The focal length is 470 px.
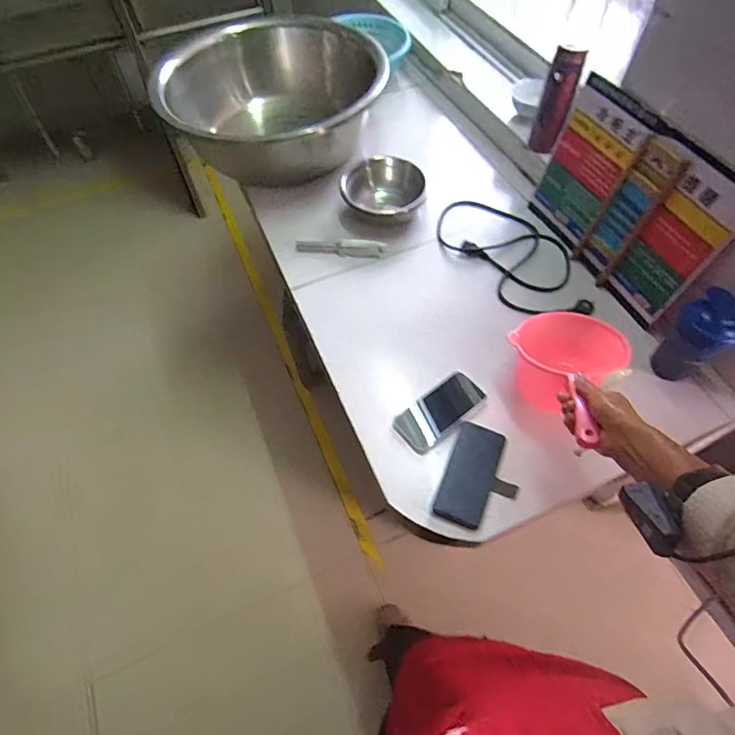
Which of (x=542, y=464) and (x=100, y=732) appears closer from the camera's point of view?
(x=542, y=464)

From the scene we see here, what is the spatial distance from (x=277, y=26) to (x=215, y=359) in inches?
50.72

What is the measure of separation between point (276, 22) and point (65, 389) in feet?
5.107

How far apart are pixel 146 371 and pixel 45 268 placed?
1.894 ft

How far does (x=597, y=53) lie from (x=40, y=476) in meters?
2.082

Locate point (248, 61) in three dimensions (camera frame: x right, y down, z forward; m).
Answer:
(-0.298, -0.764, 1.170)

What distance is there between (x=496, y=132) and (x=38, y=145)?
2.173m

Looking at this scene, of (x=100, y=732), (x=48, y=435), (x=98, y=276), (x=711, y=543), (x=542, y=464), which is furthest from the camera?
(x=98, y=276)

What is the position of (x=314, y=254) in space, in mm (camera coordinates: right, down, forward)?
(-116, -250, 1034)

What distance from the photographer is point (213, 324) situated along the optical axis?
7.141 ft

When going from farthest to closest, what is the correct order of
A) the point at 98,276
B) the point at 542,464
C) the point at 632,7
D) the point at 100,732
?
1. the point at 98,276
2. the point at 100,732
3. the point at 632,7
4. the point at 542,464

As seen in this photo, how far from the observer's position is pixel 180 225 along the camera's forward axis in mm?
2184

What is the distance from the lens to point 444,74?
1.324m

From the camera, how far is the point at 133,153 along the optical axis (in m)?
2.301

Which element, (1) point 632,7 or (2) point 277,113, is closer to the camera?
(1) point 632,7

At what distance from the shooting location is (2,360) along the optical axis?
1.785 m

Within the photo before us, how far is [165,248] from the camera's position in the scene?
2157 mm

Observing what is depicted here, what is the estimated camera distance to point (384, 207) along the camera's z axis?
1083mm

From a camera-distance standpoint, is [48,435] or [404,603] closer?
[404,603]

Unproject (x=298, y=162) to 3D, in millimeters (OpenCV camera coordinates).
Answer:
(-169, -499, 1142)

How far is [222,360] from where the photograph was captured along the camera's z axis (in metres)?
2.028

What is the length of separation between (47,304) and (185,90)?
4.111ft

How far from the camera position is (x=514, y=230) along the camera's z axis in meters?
1.019
